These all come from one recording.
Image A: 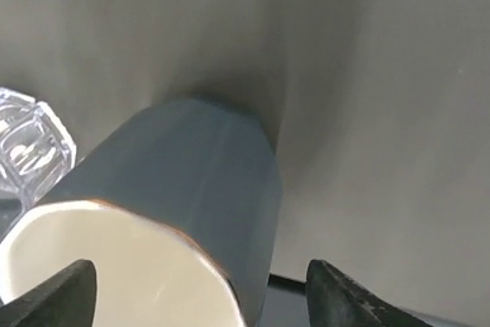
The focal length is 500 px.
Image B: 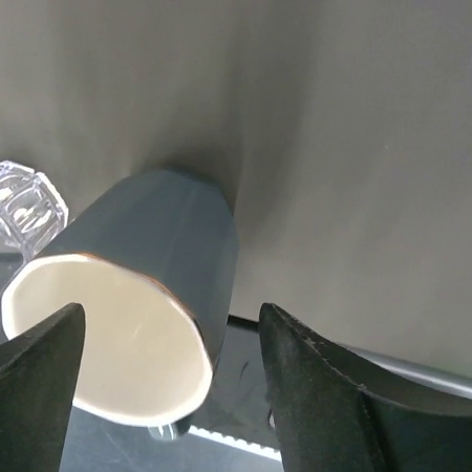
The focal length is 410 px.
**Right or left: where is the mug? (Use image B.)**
left

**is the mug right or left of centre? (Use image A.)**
left

